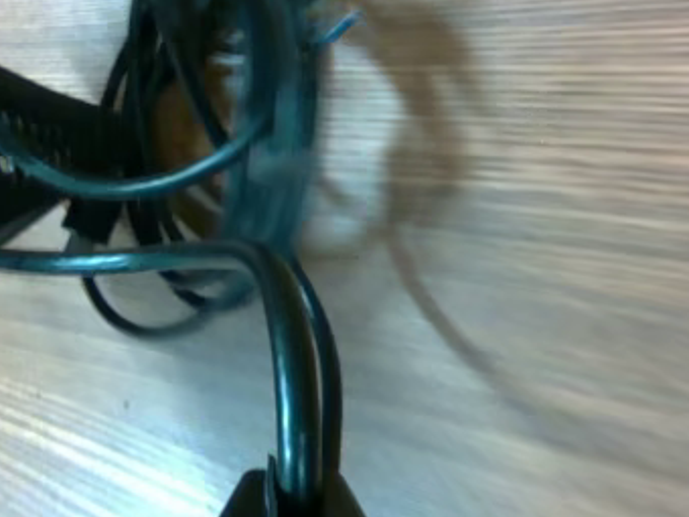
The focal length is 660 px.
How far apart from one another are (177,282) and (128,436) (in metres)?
0.080

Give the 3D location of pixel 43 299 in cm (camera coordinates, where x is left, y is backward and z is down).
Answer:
(14.9, -31.5, 2.0)

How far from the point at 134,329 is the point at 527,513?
0.176 meters

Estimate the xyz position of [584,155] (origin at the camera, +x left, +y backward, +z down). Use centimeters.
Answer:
(-7.2, -20.4, -3.1)

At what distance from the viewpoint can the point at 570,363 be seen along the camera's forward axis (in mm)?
209

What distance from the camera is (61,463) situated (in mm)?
314

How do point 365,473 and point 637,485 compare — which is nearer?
point 637,485

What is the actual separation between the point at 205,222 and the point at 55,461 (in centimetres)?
15.2

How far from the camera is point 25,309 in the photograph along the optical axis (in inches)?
12.65

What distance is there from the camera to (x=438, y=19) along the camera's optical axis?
223 mm

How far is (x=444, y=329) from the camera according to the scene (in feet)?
0.741

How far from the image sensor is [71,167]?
0.231 m

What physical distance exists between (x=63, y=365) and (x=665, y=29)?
0.924ft

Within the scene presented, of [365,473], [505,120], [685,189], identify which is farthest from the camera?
[365,473]

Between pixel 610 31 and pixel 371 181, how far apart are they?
8.7 cm

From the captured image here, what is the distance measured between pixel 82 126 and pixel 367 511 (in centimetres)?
17.8

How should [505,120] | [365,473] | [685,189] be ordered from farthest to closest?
[365,473]
[505,120]
[685,189]

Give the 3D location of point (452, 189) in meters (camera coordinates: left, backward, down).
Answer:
(-0.036, -0.223, -0.023)

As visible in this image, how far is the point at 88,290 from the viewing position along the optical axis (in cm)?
29.8

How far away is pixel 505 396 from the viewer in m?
0.218

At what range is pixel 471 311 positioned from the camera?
222 millimetres

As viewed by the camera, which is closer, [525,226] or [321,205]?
[525,226]
